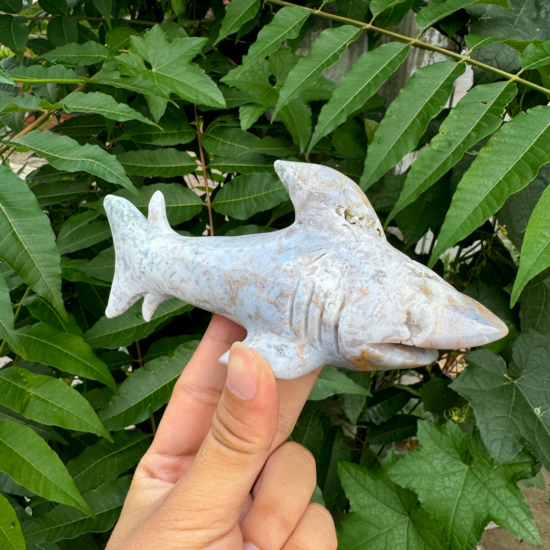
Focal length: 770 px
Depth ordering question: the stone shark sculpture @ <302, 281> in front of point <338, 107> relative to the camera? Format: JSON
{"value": true}

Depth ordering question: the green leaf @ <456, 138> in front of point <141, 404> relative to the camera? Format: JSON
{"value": true}

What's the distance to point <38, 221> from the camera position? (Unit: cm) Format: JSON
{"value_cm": 37.8}

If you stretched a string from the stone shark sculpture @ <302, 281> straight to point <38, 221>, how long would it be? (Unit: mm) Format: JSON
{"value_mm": 137}

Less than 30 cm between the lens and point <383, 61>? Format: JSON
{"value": false}

